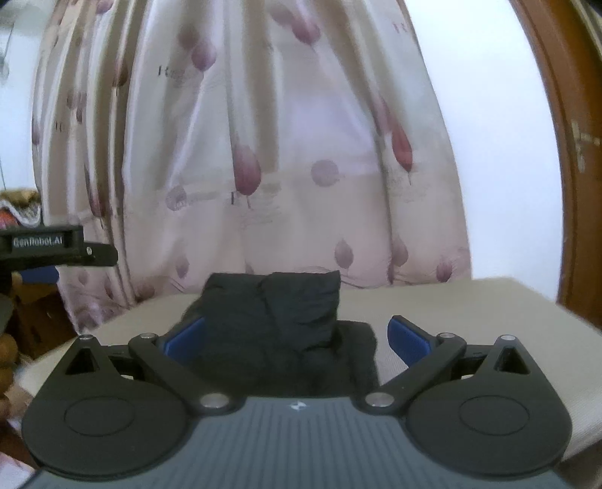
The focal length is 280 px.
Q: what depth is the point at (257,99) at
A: 677 mm
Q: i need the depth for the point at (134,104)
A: 689 mm
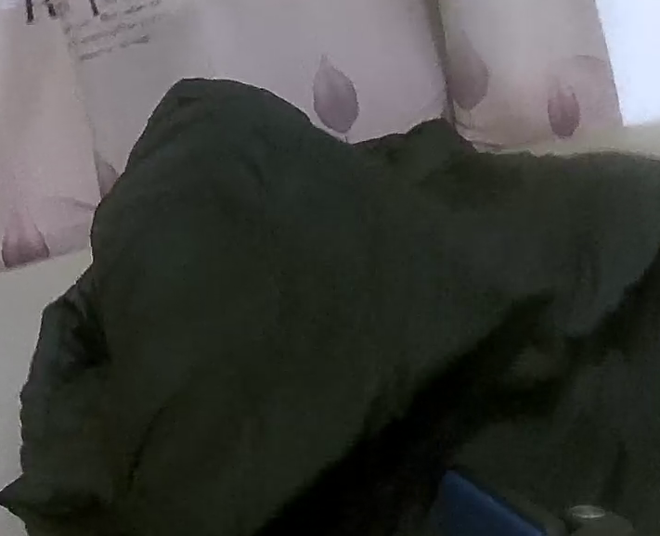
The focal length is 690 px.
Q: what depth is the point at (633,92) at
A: 880 mm
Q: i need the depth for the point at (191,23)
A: 705 mm
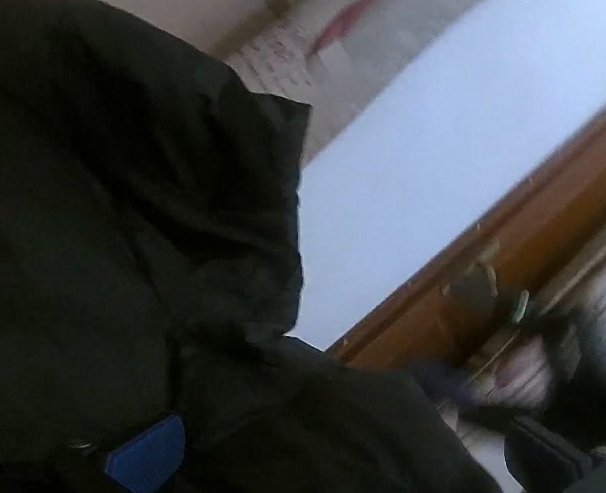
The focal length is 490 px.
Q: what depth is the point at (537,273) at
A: 1335 mm
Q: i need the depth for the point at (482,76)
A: 788 mm
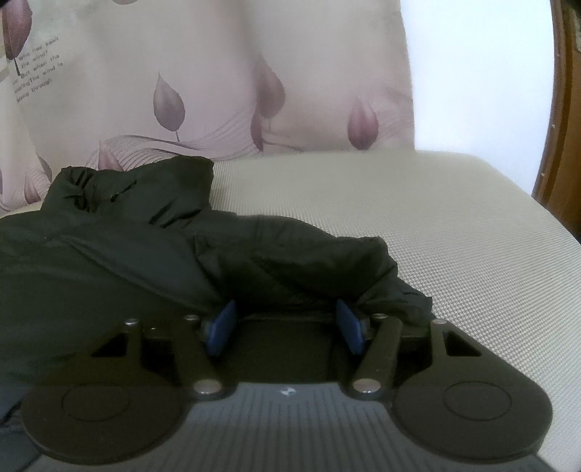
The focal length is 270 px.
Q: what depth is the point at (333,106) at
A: 356 mm
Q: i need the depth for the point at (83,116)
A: 314 mm
